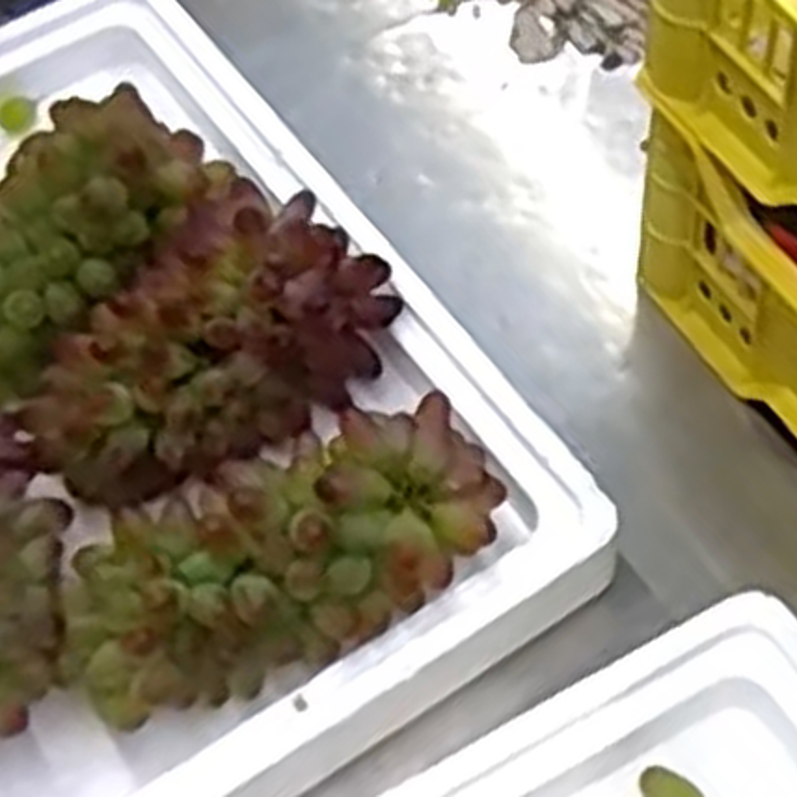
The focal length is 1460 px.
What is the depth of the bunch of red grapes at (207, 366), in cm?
63.3
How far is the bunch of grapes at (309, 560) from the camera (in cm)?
57.6
